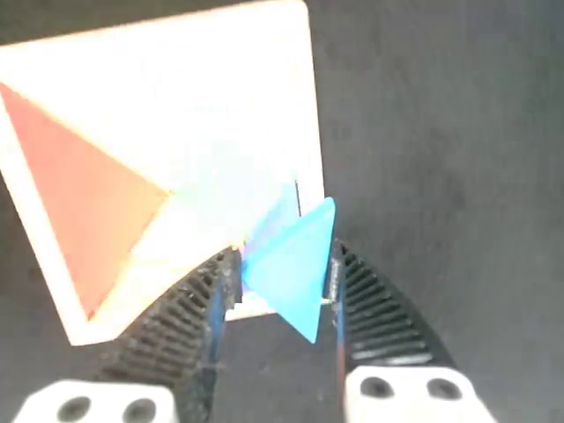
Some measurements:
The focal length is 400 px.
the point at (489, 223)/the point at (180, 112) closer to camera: The point at (180, 112)
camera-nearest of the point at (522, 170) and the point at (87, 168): The point at (87, 168)
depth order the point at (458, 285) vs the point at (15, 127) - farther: The point at (458, 285)
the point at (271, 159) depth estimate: 16.3 cm
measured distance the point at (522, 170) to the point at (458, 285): 6.4 cm
